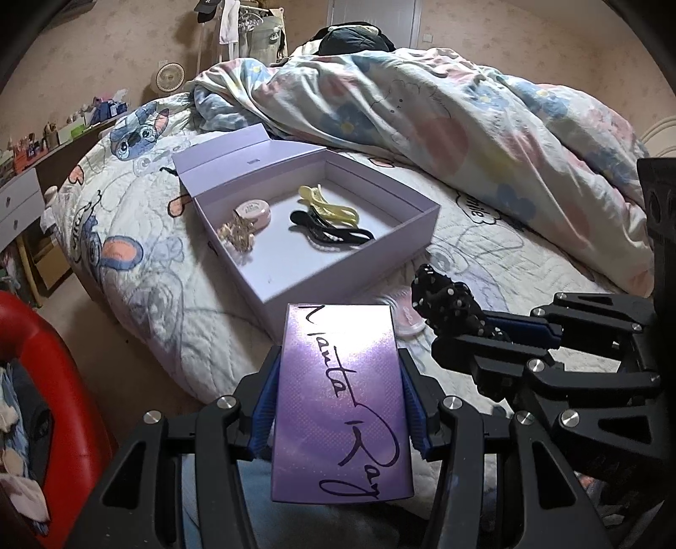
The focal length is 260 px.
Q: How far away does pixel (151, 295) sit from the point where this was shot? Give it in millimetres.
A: 229
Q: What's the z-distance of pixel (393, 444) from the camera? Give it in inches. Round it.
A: 3
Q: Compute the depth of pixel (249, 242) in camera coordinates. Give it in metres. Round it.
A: 0.29
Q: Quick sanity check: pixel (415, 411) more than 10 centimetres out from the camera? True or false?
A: False.
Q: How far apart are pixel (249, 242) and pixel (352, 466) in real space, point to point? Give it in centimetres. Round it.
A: 27
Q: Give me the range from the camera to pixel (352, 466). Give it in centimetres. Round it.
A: 7
